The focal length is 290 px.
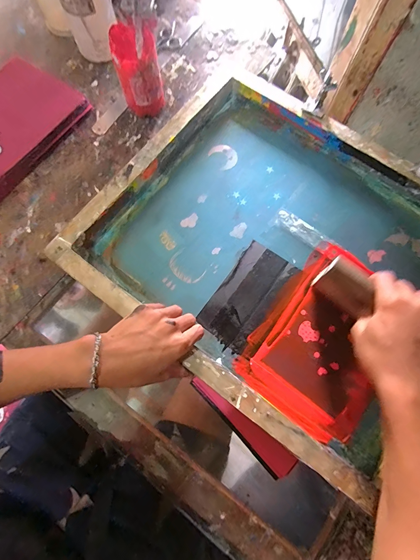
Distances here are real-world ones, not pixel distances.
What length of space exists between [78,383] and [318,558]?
1.162 ft

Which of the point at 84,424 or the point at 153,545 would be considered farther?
the point at 84,424

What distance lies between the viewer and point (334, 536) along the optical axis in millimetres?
351

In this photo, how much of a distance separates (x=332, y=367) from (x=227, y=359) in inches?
5.77

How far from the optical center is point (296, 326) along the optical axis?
1.370ft

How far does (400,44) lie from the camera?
1.485 ft

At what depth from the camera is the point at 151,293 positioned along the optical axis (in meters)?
0.43

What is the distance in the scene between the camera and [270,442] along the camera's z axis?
38.0cm

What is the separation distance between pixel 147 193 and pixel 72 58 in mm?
333

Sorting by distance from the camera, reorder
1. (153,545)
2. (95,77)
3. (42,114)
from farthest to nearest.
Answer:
(95,77), (42,114), (153,545)

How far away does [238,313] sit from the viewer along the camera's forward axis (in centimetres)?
42.1

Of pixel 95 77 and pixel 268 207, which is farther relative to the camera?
pixel 95 77

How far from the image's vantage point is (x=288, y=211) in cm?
46.8

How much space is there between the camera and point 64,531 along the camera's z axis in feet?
1.20

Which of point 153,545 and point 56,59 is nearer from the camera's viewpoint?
point 153,545

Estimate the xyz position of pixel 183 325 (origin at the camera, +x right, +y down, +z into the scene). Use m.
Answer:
(-0.030, 0.052, 0.334)

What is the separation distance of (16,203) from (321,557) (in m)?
0.66

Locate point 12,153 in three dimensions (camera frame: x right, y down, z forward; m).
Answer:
(-0.321, -0.206, 0.476)

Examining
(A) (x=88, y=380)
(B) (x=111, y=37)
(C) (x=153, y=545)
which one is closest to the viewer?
(A) (x=88, y=380)

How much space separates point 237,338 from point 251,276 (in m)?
0.10

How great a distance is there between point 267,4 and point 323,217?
55.7 cm

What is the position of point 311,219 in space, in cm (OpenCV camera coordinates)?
(16.3, -9.8, 46.9)

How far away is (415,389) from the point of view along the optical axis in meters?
0.26
